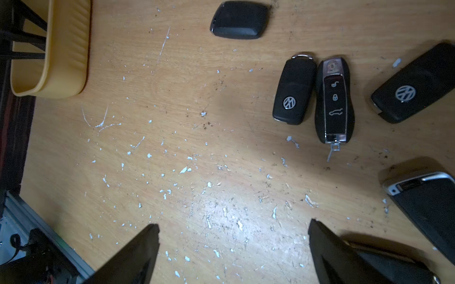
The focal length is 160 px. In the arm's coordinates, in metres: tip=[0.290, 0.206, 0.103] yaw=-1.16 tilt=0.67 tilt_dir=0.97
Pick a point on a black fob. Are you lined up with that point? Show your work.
Black fob: at (240, 19)
Where the gripper would land if lowered vertically: (263, 195)
Offset right in the picture ~ -0.022 m
Offset up in the picture ~ 0.193 m
Picture right, in the arm's axes = (cos(yaw), sin(yaw)) = (cos(-1.16), sin(-1.16)) = (0.399, -0.917)
Picture up, in the arm's axes = (-sin(yaw), cos(yaw)) = (0.917, 0.399)
Move = offset right * picture right + offset up * picture up = -0.022 * (0.399, -0.917) + 0.193 * (0.917, 0.399) = (0.168, 0.097) m
New position = tip + move = (0.290, 0.206) + (0.168, 0.097) = (0.458, 0.303) m
Length of the move = sqrt(0.168**2 + 0.097**2) = 0.194 m
Lined up (within 0.02 m)? 0.194 >= 0.02, so no
